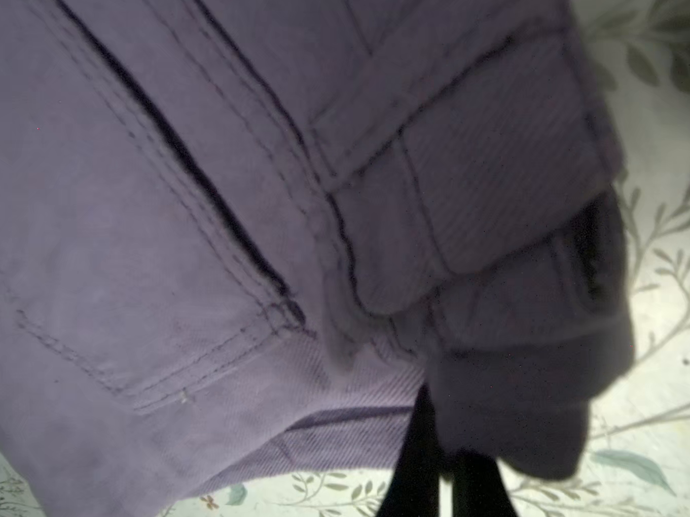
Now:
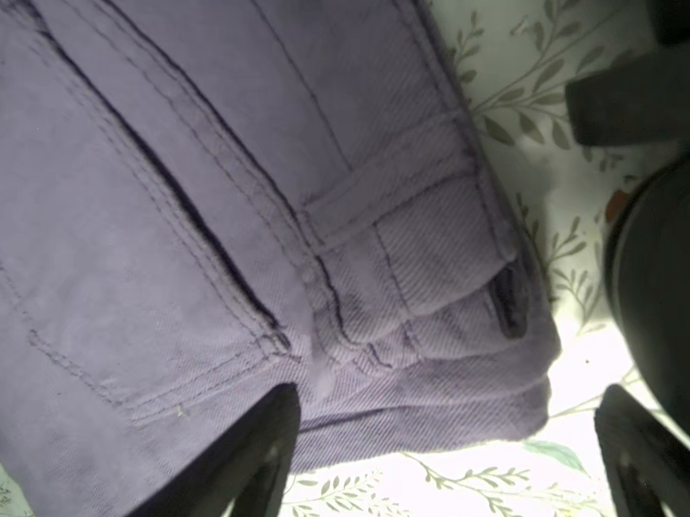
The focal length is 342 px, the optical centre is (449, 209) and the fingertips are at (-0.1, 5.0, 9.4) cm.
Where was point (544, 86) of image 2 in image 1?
[666, 5]
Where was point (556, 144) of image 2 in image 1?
[675, 86]
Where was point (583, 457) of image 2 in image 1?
[669, 472]
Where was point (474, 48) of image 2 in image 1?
out of view
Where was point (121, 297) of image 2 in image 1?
[110, 266]
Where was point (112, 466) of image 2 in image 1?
[117, 460]
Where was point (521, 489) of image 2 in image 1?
[587, 504]
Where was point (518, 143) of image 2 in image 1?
[622, 86]
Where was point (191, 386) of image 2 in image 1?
[195, 368]
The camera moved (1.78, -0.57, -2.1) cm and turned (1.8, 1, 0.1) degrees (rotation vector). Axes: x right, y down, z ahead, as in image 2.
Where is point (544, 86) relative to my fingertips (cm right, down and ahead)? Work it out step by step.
Match in image 1: (666, 5)
Lens distortion: small
Corrected for the turn = (666, 5) rotated by (-1.8, -1, -0.1) degrees = (654, 21)
Disparity in x = 654 − 544 = 110 px
Pixels from centre = 654 − 449 = 205 px
Depth = (focal length × move right − pixels from centre × move ahead) ÷ disparity = (342 × 1.78 − 205 × (-2.1)) ÷ 110 = (608.76 − (-430.5)) ÷ 110 = 1039.26 ÷ 110 = 9.4 cm
Right of the camera ≈ 2.6 cm
Down from the camera ≈ -3.2 cm
From the fingertips = (right, down, depth) − fingertips = (2.6, -3.2, 9.4) − (-0.1, 5.0, 9.4) = (2.7, -8.2, 0.0) cm
If I closed now, would that point be between the fingertips? no
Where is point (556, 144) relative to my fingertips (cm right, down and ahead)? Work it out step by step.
Match in image 1: (675, 86)
Lens distortion: small
Corrected for the turn = (675, 86) rotated by (-1.8, -1, -0.1) degrees = (664, 99)
Disparity in x = 664 − 556 = 108 px
Pixels from centre = 664 − 449 = 215 px
Depth = (focal length × move right − pixels from centre × move ahead) ÷ disparity = (342 × 1.78 − 215 × (-2.1)) ÷ 108 = (608.76 − (-451.5)) ÷ 108 = 1060.26 ÷ 108 = 9.8 cm
Right of the camera = (x − centre x) × depth ÷ focal length = (556 − 449) × 9.8 ÷ 342 = 3.1 cm
Down from the camera = (y − centre y) × depth ÷ focal length = (144 − 209) × 9.8 ÷ 342 = -1.9 cm
From the fingertips = (right, down, depth) − fingertips = (3.1, -1.9, 9.8) − (-0.1, 5.0, 9.4) = (3.2, -6.9, 0.4) cm
If I closed now, would that point be between the fingertips? no
